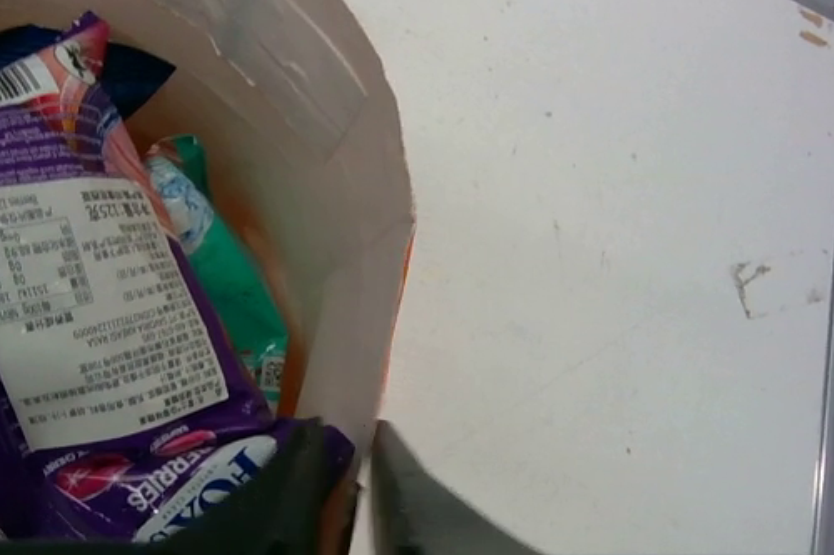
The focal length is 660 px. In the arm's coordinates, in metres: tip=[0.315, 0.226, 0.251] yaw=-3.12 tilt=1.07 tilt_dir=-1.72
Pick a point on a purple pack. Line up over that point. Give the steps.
Purple pack: pixel (20, 329)
Where the gripper would land: (344, 435)
Gap right in the picture ≈ -0.071 m
Gap up in the picture ≈ 0.023 m
Picture right, in the arm's axes = (cos(yaw), sin(yaw)) = (cos(-3.12), sin(-3.12)) = (-1.000, -0.022)
Picture up, in the arm's axes = (-sin(yaw), cos(yaw)) = (0.022, -1.000)
Move = gap right * picture right + gap up * picture up = -0.071 * (-1.000, -0.022) + 0.023 * (0.022, -1.000) = (0.072, -0.021) m
Target = tip + move = (0.315, 0.226) + (0.072, -0.021) = (0.387, 0.205) m
Length of the move = sqrt(0.072^2 + (-0.021)^2) = 0.075 m
Lined up before moving (within 0.02 m)? 0.075 >= 0.02, so no
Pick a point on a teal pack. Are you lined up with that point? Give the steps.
Teal pack: pixel (227, 272)
Where the gripper would land: (344, 435)
Gap right in the picture ≈ -0.023 m
Gap up in the picture ≈ 0.051 m
Picture right, in the arm's axes = (cos(yaw), sin(yaw)) = (cos(-3.12), sin(-3.12)) = (-1.000, -0.022)
Picture up, in the arm's axes = (-sin(yaw), cos(yaw)) = (0.022, -1.000)
Move = gap right * picture right + gap up * picture up = -0.023 * (-1.000, -0.022) + 0.051 * (0.022, -1.000) = (0.024, -0.050) m
Target = tip + move = (0.315, 0.226) + (0.024, -0.050) = (0.339, 0.176) m
Length of the move = sqrt(0.024^2 + (-0.050)^2) = 0.055 m
Lined up (within 0.02 m)? 0.055 >= 0.02, so no
